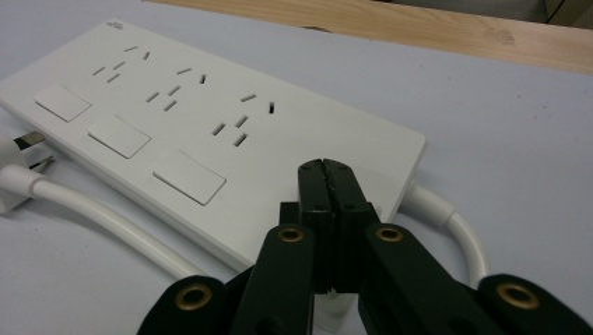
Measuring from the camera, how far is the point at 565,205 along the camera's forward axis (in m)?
0.136

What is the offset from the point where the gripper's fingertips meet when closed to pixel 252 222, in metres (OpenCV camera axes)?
(-0.024, 0.013, -0.003)

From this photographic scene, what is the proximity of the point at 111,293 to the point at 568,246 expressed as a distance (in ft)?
0.617

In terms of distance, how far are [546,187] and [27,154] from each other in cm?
25.5

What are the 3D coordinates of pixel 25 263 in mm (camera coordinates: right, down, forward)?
(-116, 41, 130)

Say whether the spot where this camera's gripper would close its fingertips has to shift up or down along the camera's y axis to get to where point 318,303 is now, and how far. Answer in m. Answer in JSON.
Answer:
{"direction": "down", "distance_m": 0.029}

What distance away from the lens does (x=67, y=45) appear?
0.602 ft

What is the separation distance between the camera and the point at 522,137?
0.527 feet

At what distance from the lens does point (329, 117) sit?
139 millimetres

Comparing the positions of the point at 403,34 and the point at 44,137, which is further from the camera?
the point at 403,34

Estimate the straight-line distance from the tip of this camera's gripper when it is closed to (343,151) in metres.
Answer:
0.023

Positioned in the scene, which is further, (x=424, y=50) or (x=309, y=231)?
(x=424, y=50)

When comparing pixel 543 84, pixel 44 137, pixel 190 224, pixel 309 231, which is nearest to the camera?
pixel 309 231

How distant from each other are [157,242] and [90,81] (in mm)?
105

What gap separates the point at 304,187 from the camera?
86mm

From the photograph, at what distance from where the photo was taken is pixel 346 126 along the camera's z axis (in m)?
0.135

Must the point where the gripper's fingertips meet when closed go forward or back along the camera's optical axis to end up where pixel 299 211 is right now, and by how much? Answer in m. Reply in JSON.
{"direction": "back", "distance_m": 0.031}

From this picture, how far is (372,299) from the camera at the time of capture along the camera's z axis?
0.069 metres

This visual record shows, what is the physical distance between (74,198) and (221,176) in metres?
0.062

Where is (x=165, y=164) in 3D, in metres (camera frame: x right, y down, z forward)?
(-0.054, -0.001, 0.125)

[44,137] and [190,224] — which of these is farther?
[44,137]

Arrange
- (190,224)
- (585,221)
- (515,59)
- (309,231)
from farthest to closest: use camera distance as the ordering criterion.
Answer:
1. (515,59)
2. (585,221)
3. (190,224)
4. (309,231)

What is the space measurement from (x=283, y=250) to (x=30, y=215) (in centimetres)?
14.7

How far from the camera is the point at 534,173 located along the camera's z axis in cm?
14.7

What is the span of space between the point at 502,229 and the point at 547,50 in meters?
0.193

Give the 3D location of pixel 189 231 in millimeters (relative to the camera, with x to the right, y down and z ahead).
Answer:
(-41, 24, 116)

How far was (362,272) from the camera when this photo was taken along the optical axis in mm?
72
